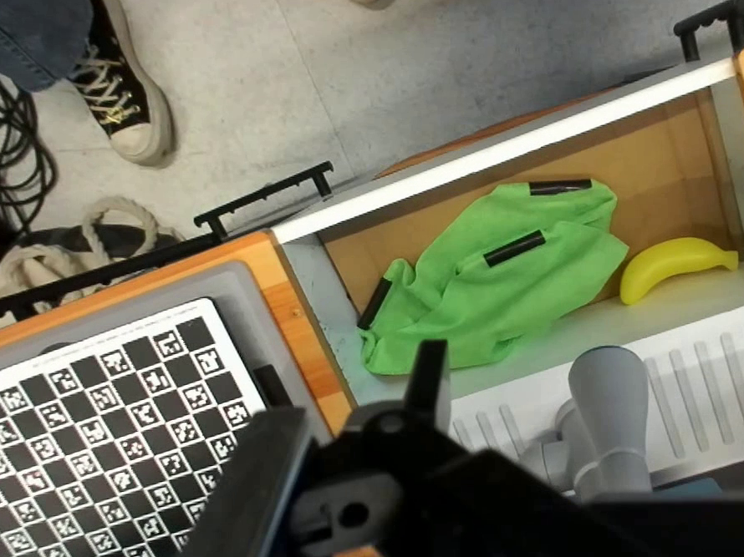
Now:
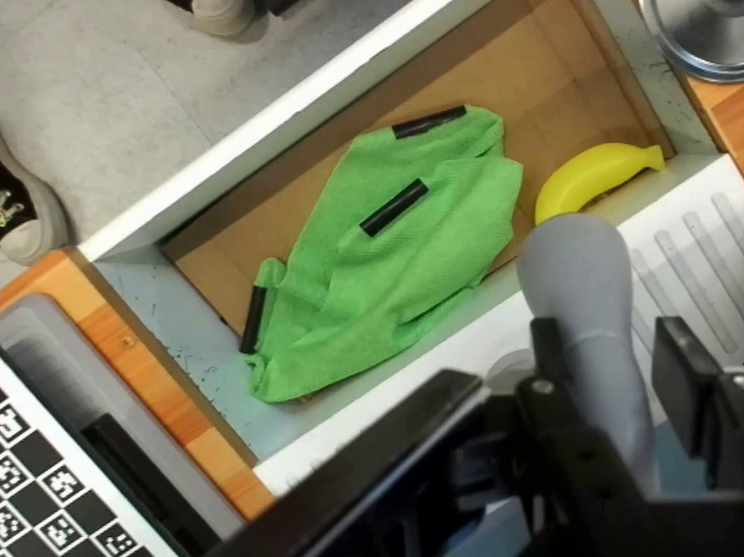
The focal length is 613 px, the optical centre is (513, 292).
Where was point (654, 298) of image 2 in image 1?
[705, 381]
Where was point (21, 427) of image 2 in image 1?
[218, 366]
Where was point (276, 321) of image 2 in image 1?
[391, 307]
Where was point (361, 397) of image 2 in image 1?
[458, 395]
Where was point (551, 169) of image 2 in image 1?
[644, 245]
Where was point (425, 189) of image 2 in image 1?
[543, 240]
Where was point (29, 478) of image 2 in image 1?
[213, 404]
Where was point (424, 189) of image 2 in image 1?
[542, 241]
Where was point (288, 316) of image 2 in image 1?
[401, 307]
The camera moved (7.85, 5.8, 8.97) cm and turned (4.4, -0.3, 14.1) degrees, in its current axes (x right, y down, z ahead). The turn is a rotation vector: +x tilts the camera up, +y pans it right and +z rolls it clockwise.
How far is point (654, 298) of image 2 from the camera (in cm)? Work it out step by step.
Same point in image 1: (705, 381)
Lens distortion: small
Without the rotation = (705, 381) rotated by (-4.4, 0.3, -14.1) degrees = (733, 379)
Parallax in y = 379 - 298 = 81 px
Pixels from centre = 379 - 292 = 87 px
Depth = (focal length * move down - pixels from centre * move ahead) / parallax = (613 * 5.8 - 87 * 8.97) / 81 = (3555.4 - 780.39) / 81 = 2775.01 / 81 = 34.3 cm
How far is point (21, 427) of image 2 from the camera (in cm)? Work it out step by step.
Same point in image 1: (218, 366)
Lens distortion: small
Without the rotation = (218, 366) rotated by (-4.4, 0.3, -14.1) degrees = (250, 484)
Parallax in x = 250 - 21 = 229 px
Pixels from centre = 250 - 513 = -263 px
Depth = (focal length * move right - pixels from centre * move ahead) / parallax = (613 * 7.85 - (-263) * 8.97) / 229 = (4812.05 - (-2359.11)) / 229 = 7171.16 / 229 = 31.3 cm
